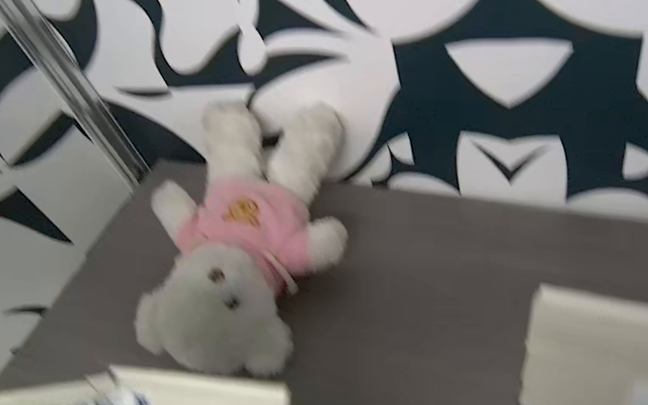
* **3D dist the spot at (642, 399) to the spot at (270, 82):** 21in
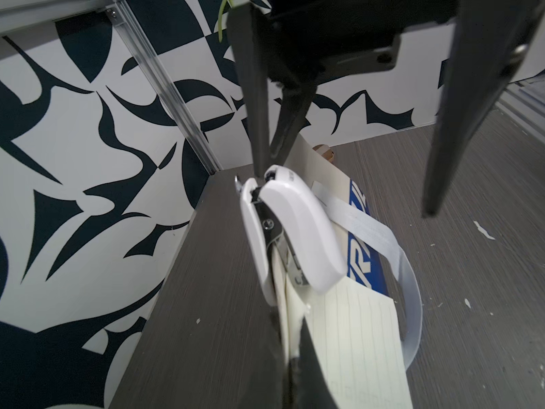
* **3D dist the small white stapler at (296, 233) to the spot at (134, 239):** 18in
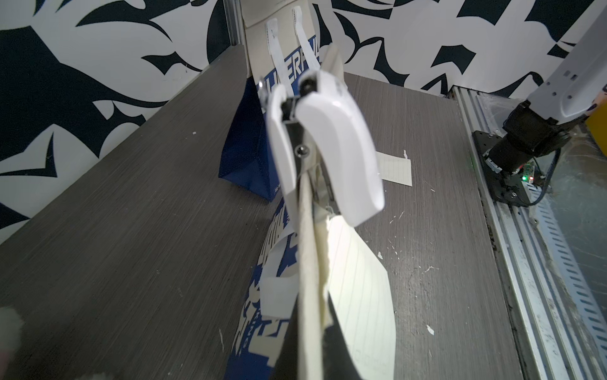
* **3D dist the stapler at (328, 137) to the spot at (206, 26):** 28in
